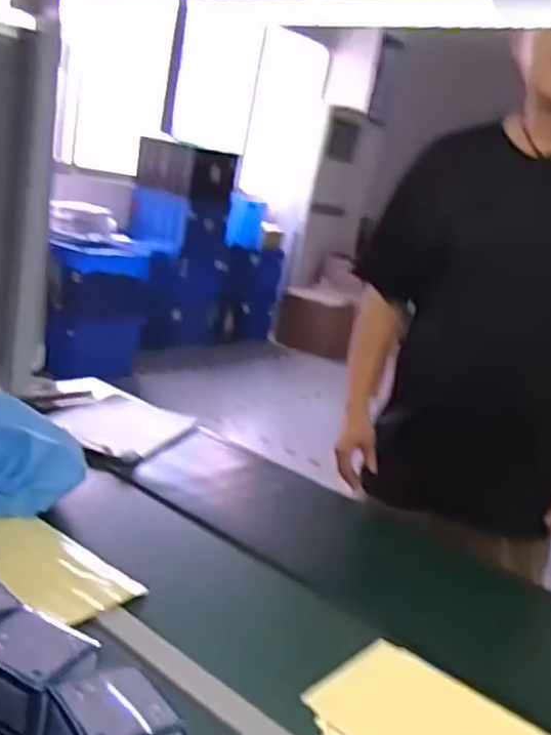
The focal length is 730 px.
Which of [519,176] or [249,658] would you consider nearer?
[249,658]

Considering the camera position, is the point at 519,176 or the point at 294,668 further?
the point at 519,176

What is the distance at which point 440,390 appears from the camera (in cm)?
147.0

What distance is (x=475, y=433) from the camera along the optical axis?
57.39 inches

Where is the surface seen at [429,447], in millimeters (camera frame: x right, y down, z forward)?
(303, 167, 1493)

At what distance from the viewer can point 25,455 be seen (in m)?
0.98

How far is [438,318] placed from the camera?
57.08 inches

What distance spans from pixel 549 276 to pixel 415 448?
15.67 inches

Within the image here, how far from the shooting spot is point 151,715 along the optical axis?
53.3cm

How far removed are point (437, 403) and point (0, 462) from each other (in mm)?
862

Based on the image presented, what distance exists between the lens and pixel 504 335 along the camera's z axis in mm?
1413

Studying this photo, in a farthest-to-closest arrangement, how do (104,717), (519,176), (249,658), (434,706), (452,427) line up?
(452,427) → (519,176) → (249,658) → (434,706) → (104,717)

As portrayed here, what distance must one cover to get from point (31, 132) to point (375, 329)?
2.344 feet

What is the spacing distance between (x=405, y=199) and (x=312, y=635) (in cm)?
82.2

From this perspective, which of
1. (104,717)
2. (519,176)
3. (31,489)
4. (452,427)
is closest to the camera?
(104,717)

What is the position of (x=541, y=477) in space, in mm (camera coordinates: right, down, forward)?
(489, 212, 1408)

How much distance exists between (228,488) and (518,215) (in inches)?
26.69

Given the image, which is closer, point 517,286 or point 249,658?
point 249,658

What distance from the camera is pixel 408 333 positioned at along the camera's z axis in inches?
57.60

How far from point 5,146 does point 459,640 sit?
3.545 ft

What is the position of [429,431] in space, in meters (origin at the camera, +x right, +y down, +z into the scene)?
(0.301, 0.134, 1.490)

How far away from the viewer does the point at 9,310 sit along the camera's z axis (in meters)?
1.35

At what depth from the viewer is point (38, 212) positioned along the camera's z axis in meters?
1.36
